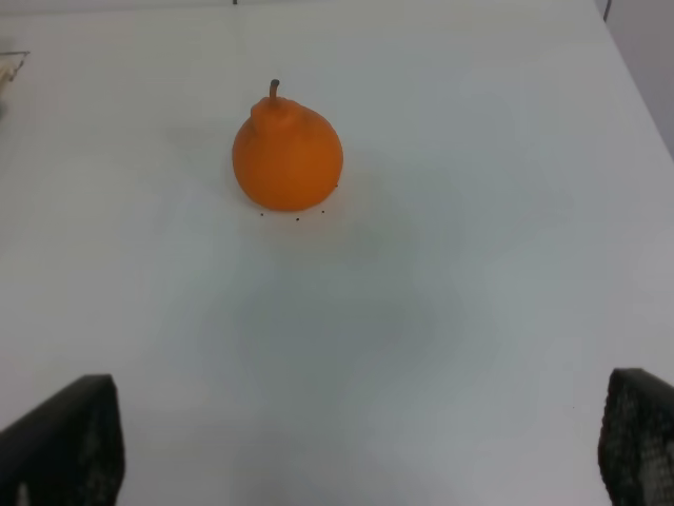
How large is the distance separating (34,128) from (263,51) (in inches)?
9.00

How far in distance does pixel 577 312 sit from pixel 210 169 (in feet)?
1.009

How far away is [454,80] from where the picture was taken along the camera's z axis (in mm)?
613

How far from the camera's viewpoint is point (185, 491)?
14.28 inches

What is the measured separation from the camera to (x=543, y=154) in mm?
543

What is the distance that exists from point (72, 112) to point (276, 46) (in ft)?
0.681

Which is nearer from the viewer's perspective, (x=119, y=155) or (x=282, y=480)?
(x=282, y=480)

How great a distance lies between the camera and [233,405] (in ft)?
1.301

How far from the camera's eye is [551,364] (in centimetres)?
41.4

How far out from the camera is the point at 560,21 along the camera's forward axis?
2.233ft

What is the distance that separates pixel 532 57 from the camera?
637mm

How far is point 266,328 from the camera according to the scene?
433 millimetres

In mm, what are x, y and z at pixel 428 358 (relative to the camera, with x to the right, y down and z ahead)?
(58, 68, 416)

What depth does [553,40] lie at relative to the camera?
0.656m

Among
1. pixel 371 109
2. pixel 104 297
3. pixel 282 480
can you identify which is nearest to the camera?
pixel 282 480

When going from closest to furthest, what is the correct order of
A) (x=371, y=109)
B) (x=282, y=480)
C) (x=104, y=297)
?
(x=282, y=480) → (x=104, y=297) → (x=371, y=109)

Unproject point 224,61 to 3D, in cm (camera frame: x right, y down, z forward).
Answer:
(-11.3, -19.0, 63.9)

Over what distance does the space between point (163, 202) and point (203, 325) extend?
12.6 cm

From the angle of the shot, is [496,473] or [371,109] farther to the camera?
[371,109]

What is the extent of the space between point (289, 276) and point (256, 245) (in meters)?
0.040

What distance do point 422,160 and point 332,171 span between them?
0.089m

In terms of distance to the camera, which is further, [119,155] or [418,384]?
[119,155]

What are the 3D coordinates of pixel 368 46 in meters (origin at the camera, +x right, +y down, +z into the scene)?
(0.029, -0.210, 0.654)
